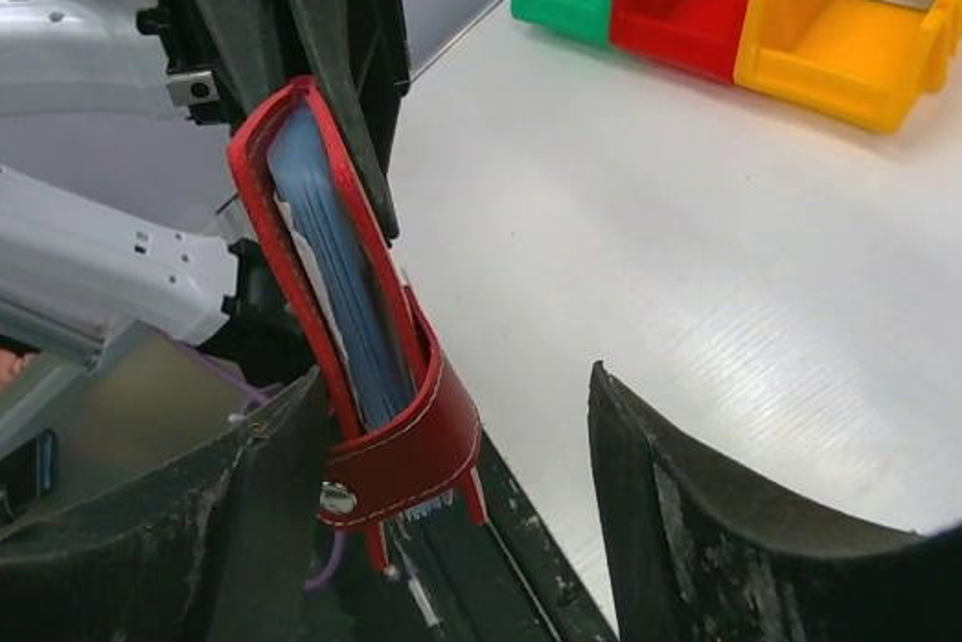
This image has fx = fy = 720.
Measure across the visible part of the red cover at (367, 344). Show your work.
Actual size ~ 10.1 cm
Opposite edges: (299, 80), (409, 505)
Size in the image = sqrt((409 - 299)**2 + (505 - 80)**2) = 439 px
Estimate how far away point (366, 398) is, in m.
0.147
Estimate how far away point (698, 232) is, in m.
0.517
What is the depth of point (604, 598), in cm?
44.0
